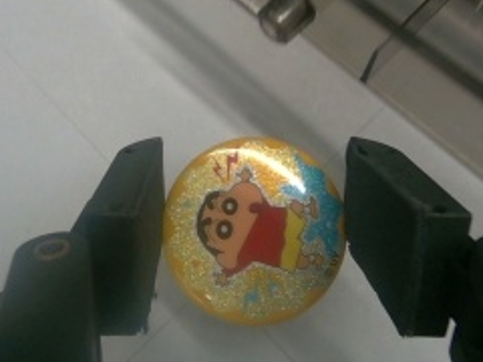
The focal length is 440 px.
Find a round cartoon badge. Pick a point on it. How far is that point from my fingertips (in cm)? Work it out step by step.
Where the fingertips would meet: pixel (251, 173), depth ≈ 11.2 cm
Round cartoon badge: pixel (254, 232), depth ≈ 8.6 cm
Forward = object depth - fingertip depth = 8.6 - 11.2 = -2.6 cm
Right of the fingertips ≈ -0.1 cm
Down from the fingertips ≈ 1.0 cm
Distance = √(forward² + right² + down²) = √((-2.6)² + (-0.1)² + 1.0²) = 2.8 cm
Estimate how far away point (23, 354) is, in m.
0.047
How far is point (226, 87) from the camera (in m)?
0.154
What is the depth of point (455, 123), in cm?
14.5
